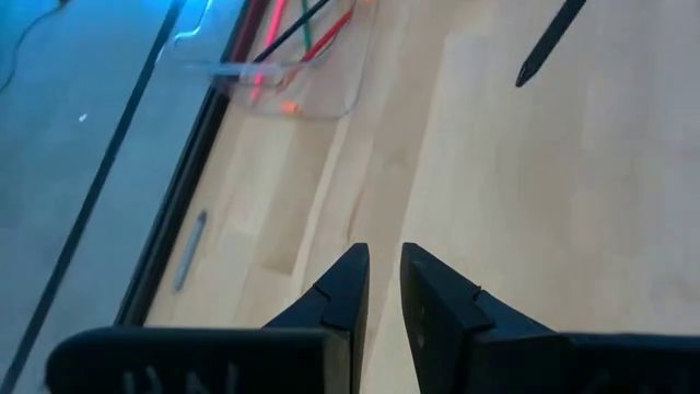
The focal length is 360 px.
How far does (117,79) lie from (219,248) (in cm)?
190.7

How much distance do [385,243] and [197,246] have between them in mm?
205

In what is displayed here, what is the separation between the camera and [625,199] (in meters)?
0.295

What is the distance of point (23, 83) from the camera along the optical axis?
1.984 m

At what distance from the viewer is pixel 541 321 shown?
0.283m

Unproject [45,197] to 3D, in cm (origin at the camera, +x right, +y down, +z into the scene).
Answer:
(-146.0, -1.4, 166.2)

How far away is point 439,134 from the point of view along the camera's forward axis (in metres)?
0.354

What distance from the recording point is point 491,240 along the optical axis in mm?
311

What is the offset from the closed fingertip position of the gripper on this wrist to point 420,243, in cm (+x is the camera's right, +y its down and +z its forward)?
(5.2, 2.0, 21.6)

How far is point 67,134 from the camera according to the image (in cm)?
176.7

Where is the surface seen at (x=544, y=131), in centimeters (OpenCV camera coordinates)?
(17.9, -6.4, 32.9)

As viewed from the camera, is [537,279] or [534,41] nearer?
[537,279]

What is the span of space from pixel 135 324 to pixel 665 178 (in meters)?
0.511

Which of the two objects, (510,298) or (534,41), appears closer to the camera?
(510,298)

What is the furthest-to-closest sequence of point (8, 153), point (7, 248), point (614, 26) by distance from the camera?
1. point (8, 153)
2. point (7, 248)
3. point (614, 26)

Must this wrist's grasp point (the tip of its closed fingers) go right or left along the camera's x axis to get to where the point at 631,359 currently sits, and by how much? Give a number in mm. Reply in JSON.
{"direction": "right", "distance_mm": 17}

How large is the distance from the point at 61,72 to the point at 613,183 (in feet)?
8.361

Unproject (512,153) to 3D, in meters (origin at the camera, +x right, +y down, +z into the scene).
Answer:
(0.149, -0.044, 0.330)

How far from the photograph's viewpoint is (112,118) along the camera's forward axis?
1.716 meters

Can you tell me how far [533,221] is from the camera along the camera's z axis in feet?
1.010

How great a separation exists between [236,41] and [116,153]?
1.519m

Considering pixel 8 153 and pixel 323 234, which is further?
pixel 8 153

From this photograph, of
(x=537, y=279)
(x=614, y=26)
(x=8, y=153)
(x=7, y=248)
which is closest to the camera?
(x=537, y=279)

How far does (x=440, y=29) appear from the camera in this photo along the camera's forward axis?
1.286 feet

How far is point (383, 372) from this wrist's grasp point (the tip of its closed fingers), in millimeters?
230

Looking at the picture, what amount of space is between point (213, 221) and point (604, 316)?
37.3 cm

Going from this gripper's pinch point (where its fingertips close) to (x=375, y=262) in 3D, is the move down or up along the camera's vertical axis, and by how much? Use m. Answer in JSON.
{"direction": "down", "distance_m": 0.038}
